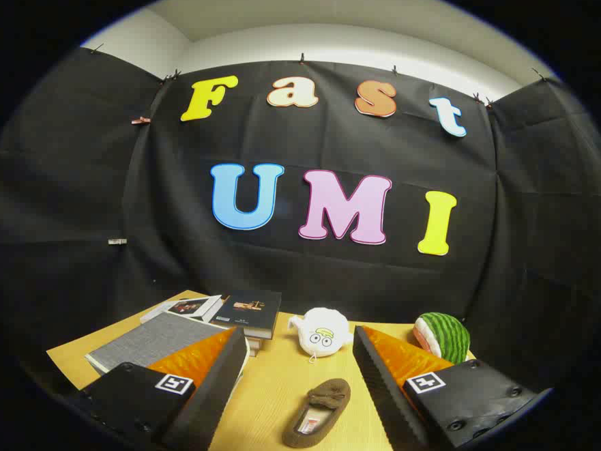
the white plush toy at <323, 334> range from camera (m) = 0.536
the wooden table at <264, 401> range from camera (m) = 0.331
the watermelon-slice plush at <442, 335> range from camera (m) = 0.444
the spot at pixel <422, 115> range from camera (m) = 0.844
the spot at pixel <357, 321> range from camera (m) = 0.890
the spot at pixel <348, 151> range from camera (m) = 0.876
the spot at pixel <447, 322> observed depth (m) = 0.484
